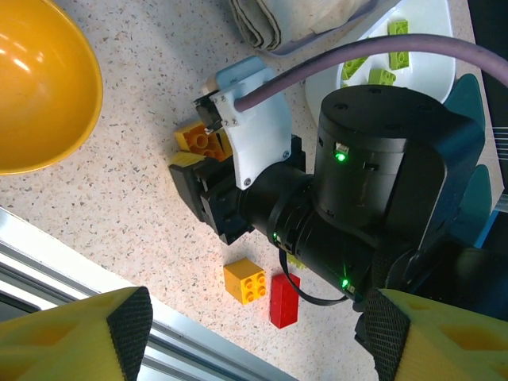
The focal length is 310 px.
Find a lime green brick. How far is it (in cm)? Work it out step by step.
Position in the image: (378, 75)
Edge pixels: (369, 76), (395, 78)
Size in pixels = √((395 − 369)² + (78 − 76)²) = 26 px
True size ≈ 3.7 cm
Depth = focal length × true size / size in pixels = 310 × 3.7 / 26 = 44.1 cm
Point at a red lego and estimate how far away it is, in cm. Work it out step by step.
Position in the image: (284, 297)
Edge pixels: (270, 300), (297, 301)
Size in pixels = √((297 − 270)² + (301 − 300)²) = 27 px
True size ≈ 3.5 cm
Depth = focal length × true size / size in pixels = 310 × 3.5 / 27 = 40.2 cm
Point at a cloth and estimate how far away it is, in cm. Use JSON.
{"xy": [268, 23], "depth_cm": 28.3}
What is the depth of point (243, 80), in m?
0.192
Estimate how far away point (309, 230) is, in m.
0.192
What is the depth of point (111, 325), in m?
0.069
